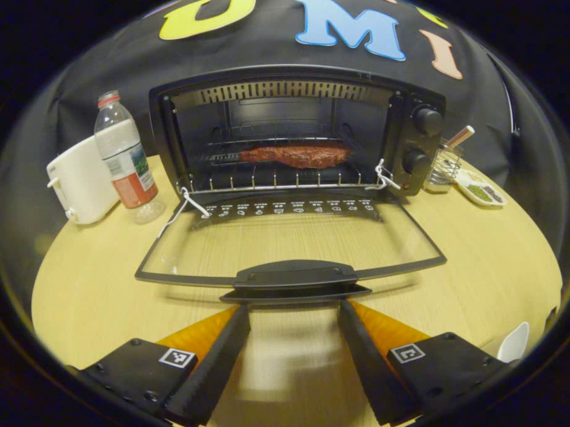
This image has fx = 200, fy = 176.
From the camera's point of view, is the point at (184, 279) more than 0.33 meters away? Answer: No.
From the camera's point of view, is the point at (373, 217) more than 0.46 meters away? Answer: No.
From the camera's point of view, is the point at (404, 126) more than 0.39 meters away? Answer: No.
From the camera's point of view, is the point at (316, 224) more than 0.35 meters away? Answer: No.
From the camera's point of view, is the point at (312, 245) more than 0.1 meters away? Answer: Yes.
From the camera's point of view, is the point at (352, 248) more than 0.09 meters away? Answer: Yes.
